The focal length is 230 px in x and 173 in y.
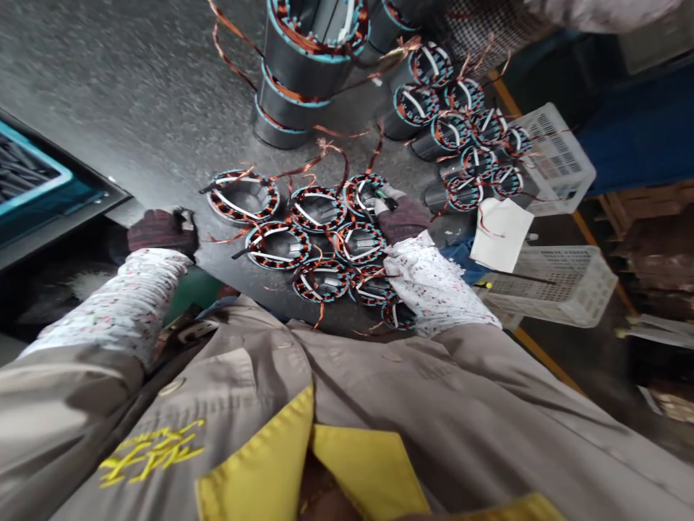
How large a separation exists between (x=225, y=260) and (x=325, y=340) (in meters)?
0.280

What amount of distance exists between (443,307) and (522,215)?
1.938 feet

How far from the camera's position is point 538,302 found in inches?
49.16

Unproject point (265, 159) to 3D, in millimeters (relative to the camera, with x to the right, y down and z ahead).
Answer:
(-168, -271, 440)

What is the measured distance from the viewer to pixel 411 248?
40.1cm

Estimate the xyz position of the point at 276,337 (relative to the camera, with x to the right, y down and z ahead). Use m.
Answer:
(-0.098, 0.140, 0.296)

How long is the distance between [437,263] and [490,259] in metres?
0.386

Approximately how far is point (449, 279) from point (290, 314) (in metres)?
0.325

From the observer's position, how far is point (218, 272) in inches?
16.20

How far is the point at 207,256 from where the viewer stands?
0.403 metres

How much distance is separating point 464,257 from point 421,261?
0.372 m

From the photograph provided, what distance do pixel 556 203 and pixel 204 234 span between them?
169.4cm

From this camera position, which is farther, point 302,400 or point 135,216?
point 135,216

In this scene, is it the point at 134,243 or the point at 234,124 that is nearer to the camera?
the point at 134,243

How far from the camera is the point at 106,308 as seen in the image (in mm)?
192

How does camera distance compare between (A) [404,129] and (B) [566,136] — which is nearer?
(A) [404,129]

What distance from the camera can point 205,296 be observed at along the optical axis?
102.2 centimetres

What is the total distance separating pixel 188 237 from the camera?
1.136 feet

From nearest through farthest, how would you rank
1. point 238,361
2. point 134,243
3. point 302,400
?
point 302,400 → point 238,361 → point 134,243

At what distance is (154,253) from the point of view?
1.005 feet

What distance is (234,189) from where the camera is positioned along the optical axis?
40.6 centimetres

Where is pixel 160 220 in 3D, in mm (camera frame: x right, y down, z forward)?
(-290, -82, 312)

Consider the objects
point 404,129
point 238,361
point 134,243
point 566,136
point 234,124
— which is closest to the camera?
point 238,361
